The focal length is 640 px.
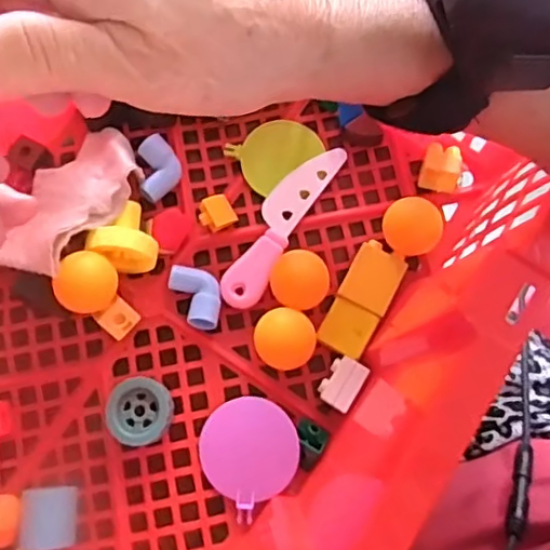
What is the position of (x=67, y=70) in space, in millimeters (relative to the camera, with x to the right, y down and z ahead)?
(-57, -56, 174)

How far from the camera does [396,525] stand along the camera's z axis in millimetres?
244

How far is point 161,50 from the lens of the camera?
178 mm

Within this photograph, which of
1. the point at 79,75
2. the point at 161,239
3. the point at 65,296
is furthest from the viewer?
the point at 161,239

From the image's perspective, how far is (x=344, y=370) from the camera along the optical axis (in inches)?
15.49

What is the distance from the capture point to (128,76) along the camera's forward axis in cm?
18.0

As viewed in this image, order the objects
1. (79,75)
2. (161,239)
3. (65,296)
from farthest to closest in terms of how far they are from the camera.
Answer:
(161,239) > (65,296) > (79,75)

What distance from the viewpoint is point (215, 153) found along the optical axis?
444 mm

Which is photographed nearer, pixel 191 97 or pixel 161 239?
pixel 191 97

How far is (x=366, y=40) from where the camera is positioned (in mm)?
193

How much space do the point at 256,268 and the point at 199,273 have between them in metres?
0.036

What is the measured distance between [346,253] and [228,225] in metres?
0.080

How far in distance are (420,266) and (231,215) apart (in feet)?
0.425

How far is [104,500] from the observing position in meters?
0.392

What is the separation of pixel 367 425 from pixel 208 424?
95 millimetres

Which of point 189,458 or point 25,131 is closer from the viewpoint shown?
point 189,458

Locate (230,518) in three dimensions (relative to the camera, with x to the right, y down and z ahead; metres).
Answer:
(-0.026, 0.140, 0.387)

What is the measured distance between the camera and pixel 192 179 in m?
0.440

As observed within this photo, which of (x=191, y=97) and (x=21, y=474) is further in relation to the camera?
(x=21, y=474)

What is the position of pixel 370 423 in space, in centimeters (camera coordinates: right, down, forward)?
(5.5, 8.5, 38.4)

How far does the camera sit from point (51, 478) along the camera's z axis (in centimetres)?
39.6

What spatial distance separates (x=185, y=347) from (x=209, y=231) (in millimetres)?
77

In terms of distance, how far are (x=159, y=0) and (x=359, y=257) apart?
257mm
